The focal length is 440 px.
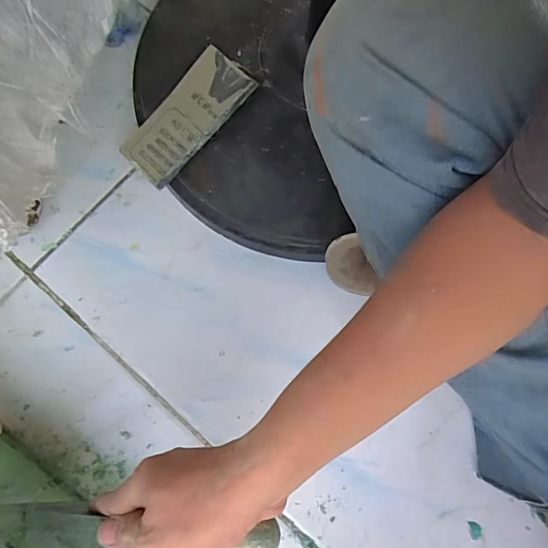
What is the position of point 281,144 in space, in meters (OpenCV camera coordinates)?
(0.007, -0.123, 0.421)

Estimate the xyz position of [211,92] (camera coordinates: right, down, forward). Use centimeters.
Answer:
(-6.1, -17.7, 43.1)

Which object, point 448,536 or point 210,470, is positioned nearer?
point 210,470

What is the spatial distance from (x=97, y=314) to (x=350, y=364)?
11.49 inches

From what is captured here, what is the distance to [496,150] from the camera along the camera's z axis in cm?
26.1

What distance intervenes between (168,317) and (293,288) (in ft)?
0.412

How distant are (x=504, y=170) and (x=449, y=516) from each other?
1.005ft

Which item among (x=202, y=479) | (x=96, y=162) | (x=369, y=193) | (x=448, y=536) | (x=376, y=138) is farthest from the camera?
(x=96, y=162)

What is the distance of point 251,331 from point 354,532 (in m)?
0.197

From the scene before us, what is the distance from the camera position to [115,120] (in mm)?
493

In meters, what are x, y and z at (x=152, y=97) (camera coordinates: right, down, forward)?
(-0.123, -0.180, 0.450)

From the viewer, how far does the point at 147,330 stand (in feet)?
1.412

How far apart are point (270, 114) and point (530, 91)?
23.2 cm

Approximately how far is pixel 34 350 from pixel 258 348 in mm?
218

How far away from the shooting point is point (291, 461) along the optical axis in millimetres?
234

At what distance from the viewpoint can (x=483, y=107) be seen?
0.834ft

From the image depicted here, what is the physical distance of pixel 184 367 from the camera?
16.53 inches

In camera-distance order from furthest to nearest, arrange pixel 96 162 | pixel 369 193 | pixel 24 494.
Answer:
pixel 96 162, pixel 24 494, pixel 369 193

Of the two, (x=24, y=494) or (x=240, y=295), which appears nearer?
(x=24, y=494)

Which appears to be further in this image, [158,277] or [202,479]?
[158,277]

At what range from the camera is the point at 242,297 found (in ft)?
1.430

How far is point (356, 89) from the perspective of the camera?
0.262 metres

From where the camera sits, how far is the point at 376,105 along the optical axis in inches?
10.28
